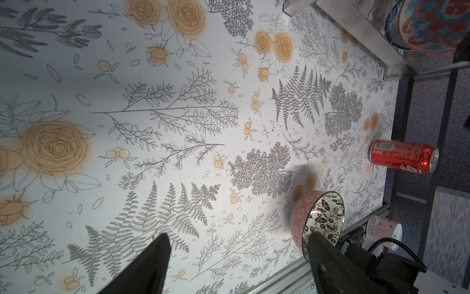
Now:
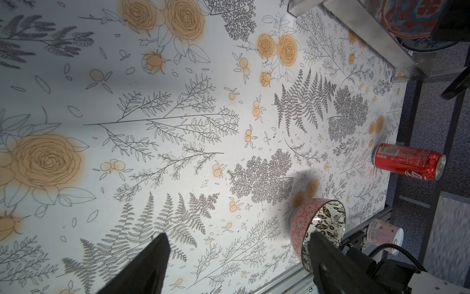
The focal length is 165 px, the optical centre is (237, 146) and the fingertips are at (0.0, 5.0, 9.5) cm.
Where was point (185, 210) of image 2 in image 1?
[187, 200]
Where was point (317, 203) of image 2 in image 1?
[316, 195]
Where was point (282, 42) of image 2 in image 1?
[278, 39]
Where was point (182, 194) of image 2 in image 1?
[184, 184]
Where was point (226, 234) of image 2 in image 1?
[228, 226]
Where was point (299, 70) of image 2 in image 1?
[295, 67]
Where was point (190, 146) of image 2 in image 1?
[192, 136]
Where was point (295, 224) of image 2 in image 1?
[295, 216]
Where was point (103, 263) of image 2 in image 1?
[107, 251]
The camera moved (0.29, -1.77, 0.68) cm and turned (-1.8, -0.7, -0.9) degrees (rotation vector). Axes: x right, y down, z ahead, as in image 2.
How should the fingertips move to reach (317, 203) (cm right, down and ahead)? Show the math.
Match in image 1: (316, 195)
Lens distortion: small
With the camera's turn undone = (316, 195) rotated by (1.8, 0.7, 0.9) degrees = (317, 191)
Shift in y = 191 - 203 = -12 px
Pixels from centre = 191 - 146 = 45 px
Depth = (focal length · move down - pixels from centre · move ahead) / shift = (165 · (-1.77) - 45 · 0.68) / (-12) = (-292.05 - 30.6) / (-12) = -322.65 / (-12) = 26.9 cm
Right of the camera ≈ 13.1 cm
Down from the camera ≈ 8.8 cm
Offset = (right, down, depth) - fingertips = (13.1, 8.8, 26.9) - (0.0, 5.0, 9.5) = (13.1, 3.8, 17.4) cm
Between the fingers? no
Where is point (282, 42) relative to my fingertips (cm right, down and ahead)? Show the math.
Match in image 1: (278, 39)
Lens distortion: small, but non-square pixels can throw off triangulation
Depth by eye ≈ 23.6 cm
Right of the camera ≈ 6.5 cm
Down from the camera ≈ -13.9 cm
Offset = (right, down, depth) - fingertips = (6.5, -13.9, 23.6) - (0.0, 5.0, 9.5) = (6.5, -18.9, 14.1) cm
Between the fingers? no
